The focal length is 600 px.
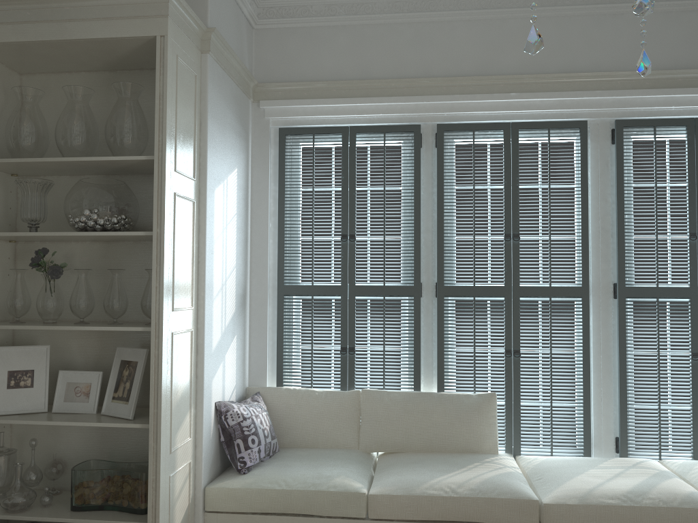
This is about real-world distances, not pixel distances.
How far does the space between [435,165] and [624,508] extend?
2051 mm

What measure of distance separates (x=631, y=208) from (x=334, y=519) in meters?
2.35

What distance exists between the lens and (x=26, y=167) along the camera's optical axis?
9.12 feet

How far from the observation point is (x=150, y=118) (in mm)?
2953

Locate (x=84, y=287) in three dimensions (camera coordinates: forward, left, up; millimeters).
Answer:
(2765, 1211, -117)

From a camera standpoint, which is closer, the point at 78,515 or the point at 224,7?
the point at 78,515

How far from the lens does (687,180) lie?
343 centimetres

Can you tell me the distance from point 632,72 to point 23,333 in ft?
11.7

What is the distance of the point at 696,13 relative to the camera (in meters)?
3.48

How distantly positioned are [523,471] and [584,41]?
247cm

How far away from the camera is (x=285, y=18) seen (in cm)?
371

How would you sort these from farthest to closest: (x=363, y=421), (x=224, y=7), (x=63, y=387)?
(x=363, y=421) > (x=224, y=7) > (x=63, y=387)

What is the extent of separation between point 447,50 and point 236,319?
202cm

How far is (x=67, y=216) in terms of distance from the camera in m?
2.68

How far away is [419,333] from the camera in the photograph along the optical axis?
11.7 ft

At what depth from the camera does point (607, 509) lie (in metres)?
2.67

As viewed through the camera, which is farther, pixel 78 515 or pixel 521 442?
pixel 521 442

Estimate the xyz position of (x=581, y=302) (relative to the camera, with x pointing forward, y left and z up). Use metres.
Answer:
(3.56, -1.37, -0.24)

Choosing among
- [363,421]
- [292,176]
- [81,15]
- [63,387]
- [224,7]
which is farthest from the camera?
[292,176]

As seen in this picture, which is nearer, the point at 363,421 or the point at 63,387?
the point at 63,387

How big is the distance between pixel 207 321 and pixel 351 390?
41.1 inches

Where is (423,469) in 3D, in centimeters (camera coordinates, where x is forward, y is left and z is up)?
(307, -38, -106)

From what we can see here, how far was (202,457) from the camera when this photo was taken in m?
2.88
